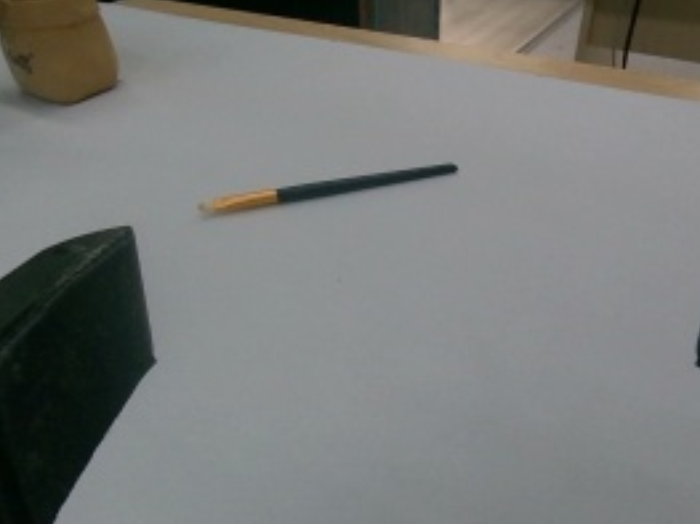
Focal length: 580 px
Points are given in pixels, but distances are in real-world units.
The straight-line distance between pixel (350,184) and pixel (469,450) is 18.2 cm.
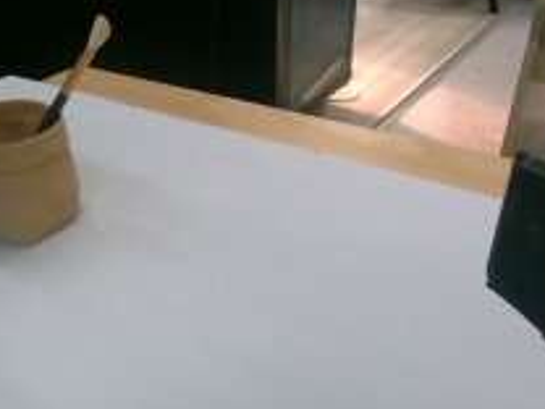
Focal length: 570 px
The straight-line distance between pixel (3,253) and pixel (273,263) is 17.7 cm.
